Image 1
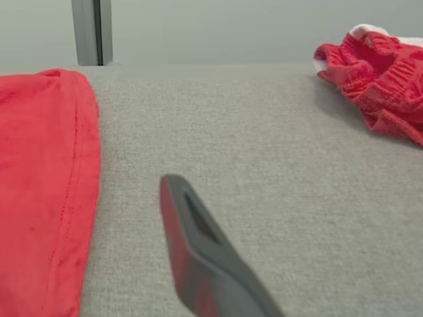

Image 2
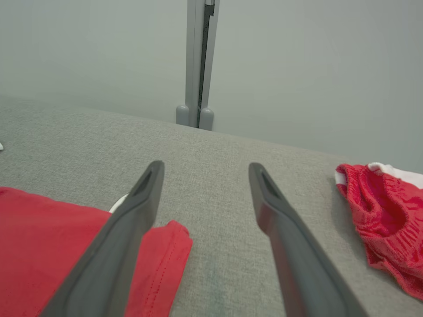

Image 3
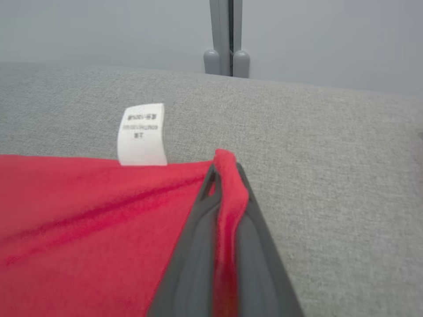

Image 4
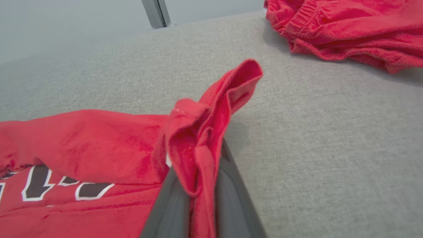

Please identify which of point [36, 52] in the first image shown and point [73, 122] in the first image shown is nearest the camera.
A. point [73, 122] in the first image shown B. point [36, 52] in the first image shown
A
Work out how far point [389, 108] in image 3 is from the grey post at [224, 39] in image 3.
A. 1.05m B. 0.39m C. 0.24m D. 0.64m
B
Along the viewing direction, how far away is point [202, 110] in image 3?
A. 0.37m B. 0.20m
B
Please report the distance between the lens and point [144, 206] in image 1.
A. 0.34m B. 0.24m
B
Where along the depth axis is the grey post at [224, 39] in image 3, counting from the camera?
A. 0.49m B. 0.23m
A
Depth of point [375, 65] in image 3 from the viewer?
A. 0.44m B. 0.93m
A
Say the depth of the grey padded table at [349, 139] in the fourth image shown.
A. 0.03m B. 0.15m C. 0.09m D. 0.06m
B
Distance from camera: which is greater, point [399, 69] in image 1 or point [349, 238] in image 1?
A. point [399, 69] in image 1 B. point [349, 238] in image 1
A
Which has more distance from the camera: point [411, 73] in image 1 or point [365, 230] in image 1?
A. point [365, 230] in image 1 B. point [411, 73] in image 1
B
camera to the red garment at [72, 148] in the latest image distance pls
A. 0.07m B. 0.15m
B
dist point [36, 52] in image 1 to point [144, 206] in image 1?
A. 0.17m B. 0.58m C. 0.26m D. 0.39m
B
